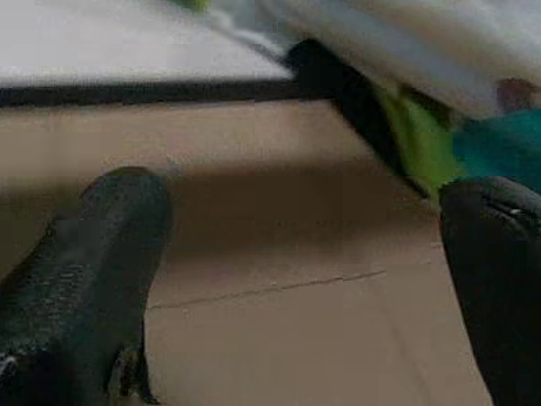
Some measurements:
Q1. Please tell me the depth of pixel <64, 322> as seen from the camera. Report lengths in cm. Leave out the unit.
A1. 6.0

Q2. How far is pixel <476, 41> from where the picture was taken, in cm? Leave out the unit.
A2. 19.0

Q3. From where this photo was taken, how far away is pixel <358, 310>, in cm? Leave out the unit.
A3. 94.1

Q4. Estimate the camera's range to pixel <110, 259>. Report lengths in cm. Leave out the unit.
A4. 7.1

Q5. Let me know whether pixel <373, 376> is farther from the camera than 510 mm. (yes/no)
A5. Yes.

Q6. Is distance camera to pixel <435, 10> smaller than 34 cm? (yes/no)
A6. Yes.

